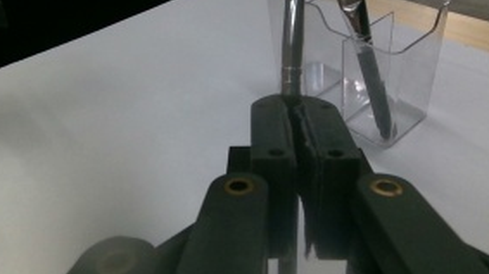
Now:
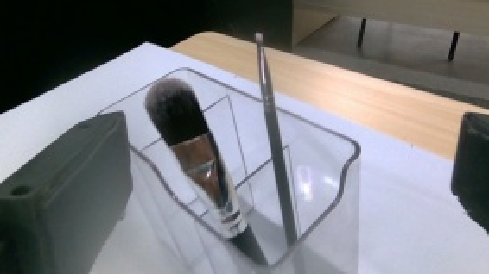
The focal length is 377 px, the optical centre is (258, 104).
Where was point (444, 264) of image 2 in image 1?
[486, 108]
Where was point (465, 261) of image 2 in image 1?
out of view
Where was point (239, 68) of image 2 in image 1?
out of view
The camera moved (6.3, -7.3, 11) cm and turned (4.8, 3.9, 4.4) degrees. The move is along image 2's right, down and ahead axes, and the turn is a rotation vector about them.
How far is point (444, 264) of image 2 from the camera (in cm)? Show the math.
Same point in image 1: (486, 108)
Lens distortion: small
With the camera's turn undone = (486, 108) rotated by (-4.8, -3.9, -4.4) degrees = (454, 123)
Parallax in y = 123 - 264 = -141 px
Pixels from centre = 123 - 104 = 19 px
Depth = (focal length · move down - pixels from centre · move ahead) / parallax = (377 · (-7.3) - 19 · 11) / (-141) = (-2752.1 - 209) / (-141) = -2961.1 / (-141) = 21.0 cm
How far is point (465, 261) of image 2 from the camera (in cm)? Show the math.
Same point in image 1: out of view, so can't triangulate
Estimated depth ≈ 20.4 cm
